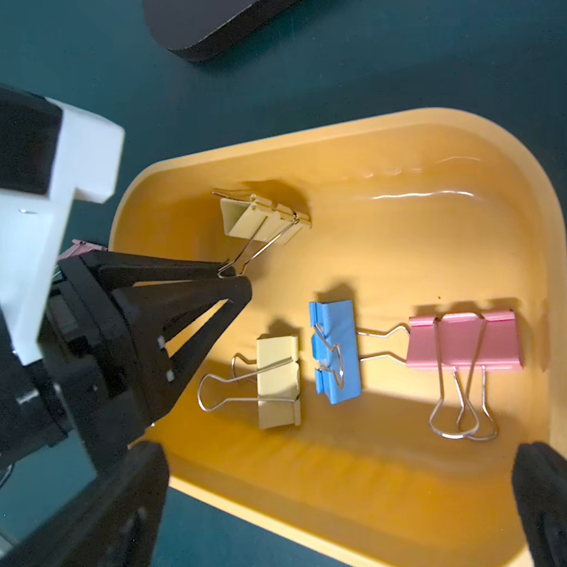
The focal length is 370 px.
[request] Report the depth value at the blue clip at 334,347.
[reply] 21.2 cm
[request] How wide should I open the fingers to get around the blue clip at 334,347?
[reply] 2.7 cm
